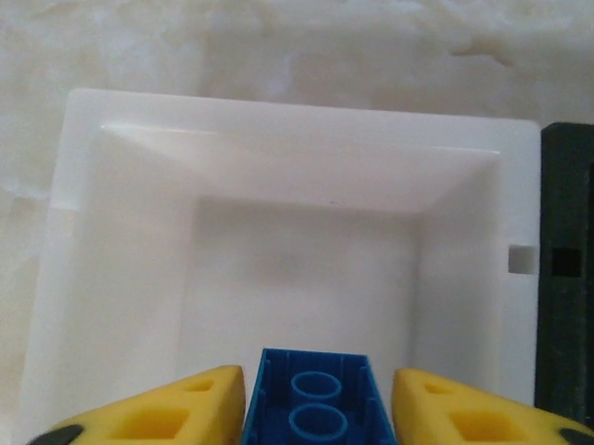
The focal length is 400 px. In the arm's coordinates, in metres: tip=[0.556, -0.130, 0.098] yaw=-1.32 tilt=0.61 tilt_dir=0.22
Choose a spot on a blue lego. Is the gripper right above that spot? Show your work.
Blue lego: pixel (316, 426)
Spot straight below the gripper: (318, 387)
Offset right in the picture ≈ -0.001 m
Offset up in the picture ≈ -0.006 m
Picture right, in the arm's axes = (cos(yaw), sin(yaw)) = (cos(-1.32), sin(-1.32)) = (0.248, -0.969)
Picture up, in the arm's axes = (-sin(yaw), cos(yaw)) = (0.969, 0.248)
Move = offset right * picture right + offset up * picture up = -0.001 * (0.248, -0.969) + (-0.006) * (0.969, 0.248) = (-0.006, -0.001) m
New position = tip + move = (0.556, -0.130) + (-0.006, -0.001) = (0.550, -0.131) m
Length of the move = sqrt((-0.006)^2 + (-0.001)^2) = 0.006 m
Lined up (within 0.02 m)? 0.006 < 0.02, so yes
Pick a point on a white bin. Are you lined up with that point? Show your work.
White bin: pixel (219, 230)
Spot straight below the gripper: (318, 387)
Offset right in the picture ≈ -0.042 m
Offset up in the picture ≈ 0.050 m
Picture right, in the arm's axes = (cos(yaw), sin(yaw)) = (cos(-1.32), sin(-1.32)) = (0.248, -0.969)
Picture up, in the arm's axes = (-sin(yaw), cos(yaw)) = (0.969, 0.248)
Move = offset right * picture right + offset up * picture up = -0.042 * (0.248, -0.969) + 0.050 * (0.969, 0.248) = (0.038, 0.053) m
New position = tip + move = (0.556, -0.130) + (0.038, 0.053) = (0.594, -0.077) m
Length of the move = sqrt(0.038^2 + 0.053^2) = 0.065 m
Lined up (within 0.02 m)? 0.065 >= 0.02, so no
